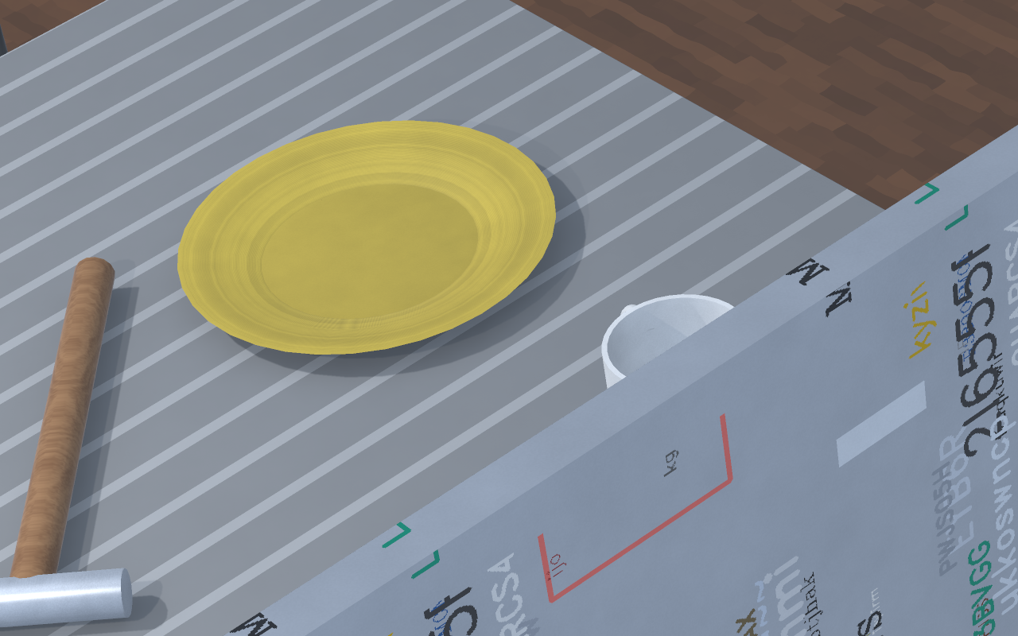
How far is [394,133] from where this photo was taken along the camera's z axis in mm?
2155

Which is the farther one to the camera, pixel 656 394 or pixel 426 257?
pixel 426 257

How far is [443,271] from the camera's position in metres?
2.054

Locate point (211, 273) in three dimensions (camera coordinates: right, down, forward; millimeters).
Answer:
(-181, -27, 2068)

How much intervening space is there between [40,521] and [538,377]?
0.299 m

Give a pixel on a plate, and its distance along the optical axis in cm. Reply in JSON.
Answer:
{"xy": [366, 237], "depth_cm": 209.1}

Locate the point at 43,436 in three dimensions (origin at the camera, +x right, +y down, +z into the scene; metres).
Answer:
(-0.267, 0.068, 1.951)

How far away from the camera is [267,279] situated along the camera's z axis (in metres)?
2.071

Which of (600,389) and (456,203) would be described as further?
(456,203)

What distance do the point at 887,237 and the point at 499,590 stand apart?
19.5 cm

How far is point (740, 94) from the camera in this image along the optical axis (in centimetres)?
342.9

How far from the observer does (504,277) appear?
2024 mm

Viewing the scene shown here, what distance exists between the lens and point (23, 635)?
73.05 inches

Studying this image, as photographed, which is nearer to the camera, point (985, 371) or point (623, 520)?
point (623, 520)

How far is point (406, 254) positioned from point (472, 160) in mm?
89

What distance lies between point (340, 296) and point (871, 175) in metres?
1.330

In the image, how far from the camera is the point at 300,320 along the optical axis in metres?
2.028

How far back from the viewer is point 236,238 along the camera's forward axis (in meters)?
2.098
